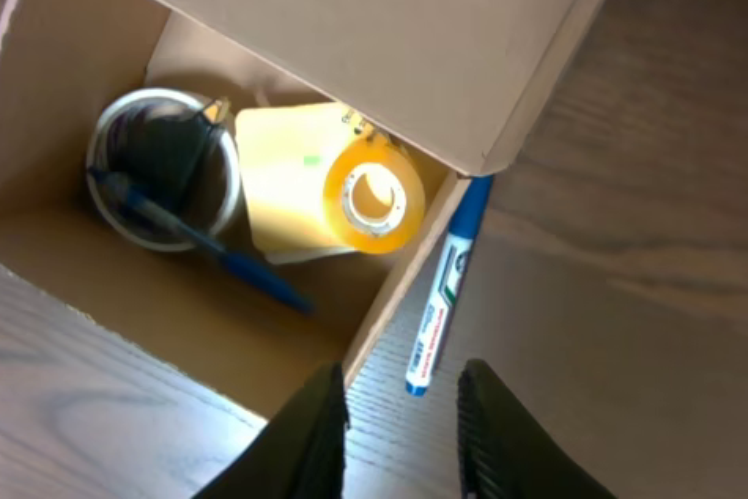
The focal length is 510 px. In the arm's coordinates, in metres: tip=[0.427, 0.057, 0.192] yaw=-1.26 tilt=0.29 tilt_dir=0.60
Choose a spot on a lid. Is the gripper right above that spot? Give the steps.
Lid: at (427, 24)
Going straight down, the gripper lands at: (425, 255)
Offset right in the picture ≈ 0.000 m
Offset up in the picture ≈ 0.090 m
Picture right, in the arm's axes = (cos(yaw), sin(yaw)) = (cos(-1.26), sin(-1.26)) = (0.306, -0.952)
Picture up, in the arm's axes = (-sin(yaw), cos(yaw)) = (0.952, 0.306)
Move = offset right * picture right + offset up * picture up = 0.000 * (0.306, -0.952) + 0.090 * (0.952, 0.306) = (0.086, 0.028) m
New position = tip + move = (0.427, 0.057) + (0.086, 0.028) = (0.513, 0.085) m
Length of the move = sqrt(0.086^2 + 0.028^2) = 0.090 m
Lined up (within 0.02 m)? 0.090 >= 0.02, so no
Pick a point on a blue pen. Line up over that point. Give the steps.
Blue pen: at (465, 222)
Going straight down, the gripper lands at: (425, 255)
Offset right in the picture ≈ 0.018 m
Offset up in the picture ≈ 0.001 m
Picture right, in the arm's axes = (cos(yaw), sin(yaw)) = (cos(-1.26), sin(-1.26)) = (0.306, -0.952)
Picture up, in the arm's axes = (-sin(yaw), cos(yaw)) = (0.952, 0.306)
Move = offset right * picture right + offset up * picture up = 0.018 * (0.306, -0.952) + 0.001 * (0.952, 0.306) = (0.006, -0.017) m
New position = tip + move = (0.427, 0.057) + (0.006, -0.017) = (0.433, 0.040) m
Length of the move = sqrt(0.006^2 + (-0.017)^2) = 0.018 m
Lined up before the move (within 0.02 m)? 0.018 < 0.02, so yes
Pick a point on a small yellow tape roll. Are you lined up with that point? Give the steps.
Small yellow tape roll: at (375, 225)
Going straight down, the gripper lands at: (425, 255)
Offset right in the picture ≈ -0.028 m
Offset up in the picture ≈ 0.003 m
Picture right, in the arm's axes = (cos(yaw), sin(yaw)) = (cos(-1.26), sin(-1.26)) = (0.306, -0.952)
Picture up, in the arm's axes = (-sin(yaw), cos(yaw)) = (0.952, 0.306)
Move = offset right * picture right + offset up * picture up = -0.028 * (0.306, -0.952) + 0.003 * (0.952, 0.306) = (-0.006, 0.028) m
New position = tip + move = (0.427, 0.057) + (-0.006, 0.028) = (0.421, 0.085) m
Length of the move = sqrt((-0.006)^2 + 0.028^2) = 0.029 m
Lined up (within 0.02 m)? 0.029 >= 0.02, so no
